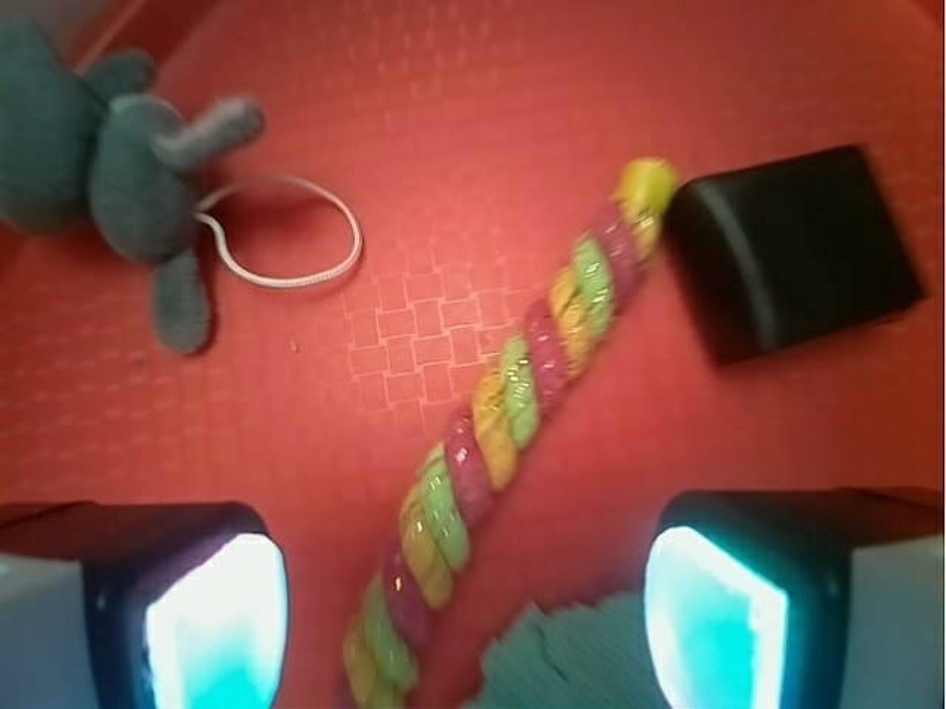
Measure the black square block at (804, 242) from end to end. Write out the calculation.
Physical span: about 4.6 cm
Edges: (686, 280), (890, 216)
Span in pixels = sqrt((890 - 686)^2 + (280 - 216)^2) = 214 px
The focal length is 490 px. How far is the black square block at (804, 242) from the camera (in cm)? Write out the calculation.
Depth = focal length * physical span / span in pixels = 490 * 4.6 / 214 = 10.5 cm
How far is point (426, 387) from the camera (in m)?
0.122
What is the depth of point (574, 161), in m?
0.126
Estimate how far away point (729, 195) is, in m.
0.101
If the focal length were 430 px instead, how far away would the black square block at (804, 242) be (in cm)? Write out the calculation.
Depth = focal length * physical span / span in pixels = 430 * 4.6 / 214 = 9.2 cm
